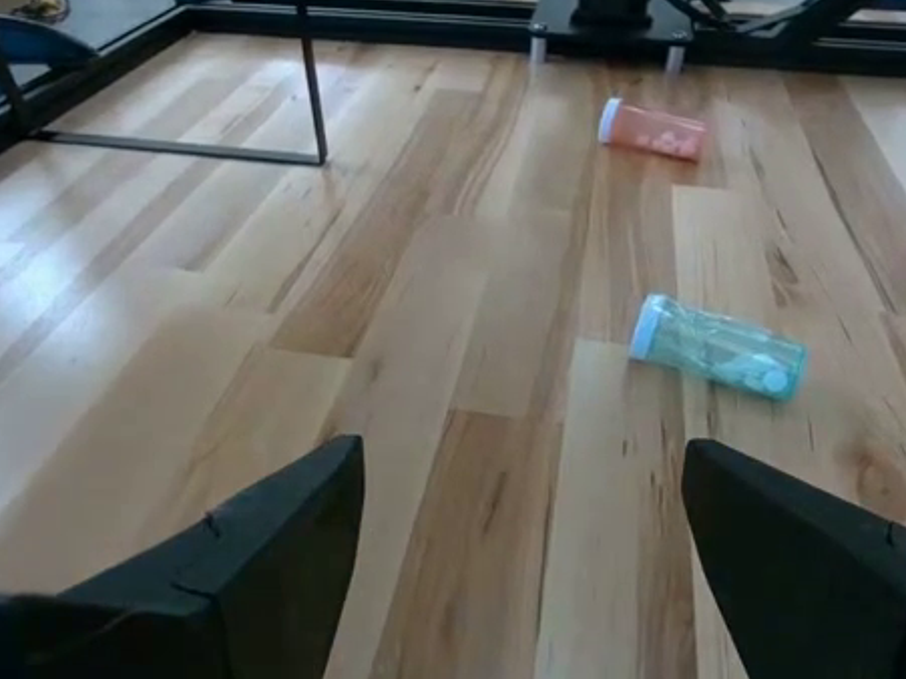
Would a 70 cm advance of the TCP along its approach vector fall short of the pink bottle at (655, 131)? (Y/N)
N
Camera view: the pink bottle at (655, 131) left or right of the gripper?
Right, that's it.
